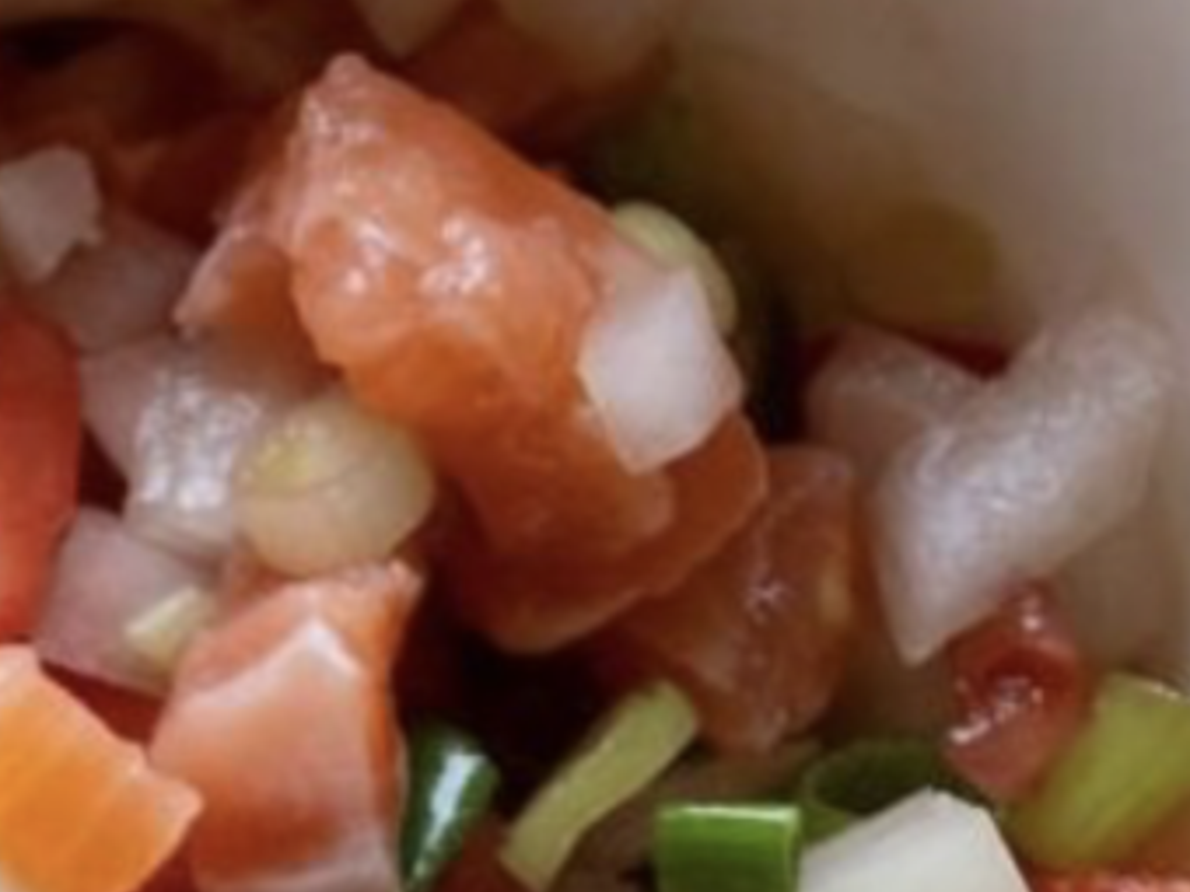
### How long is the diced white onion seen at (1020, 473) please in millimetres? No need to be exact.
20 mm

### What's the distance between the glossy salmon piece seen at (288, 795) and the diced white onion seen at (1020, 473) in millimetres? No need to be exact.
42 mm

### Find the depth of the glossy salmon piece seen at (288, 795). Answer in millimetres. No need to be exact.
301 mm

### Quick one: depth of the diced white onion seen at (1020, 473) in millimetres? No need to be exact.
309 mm

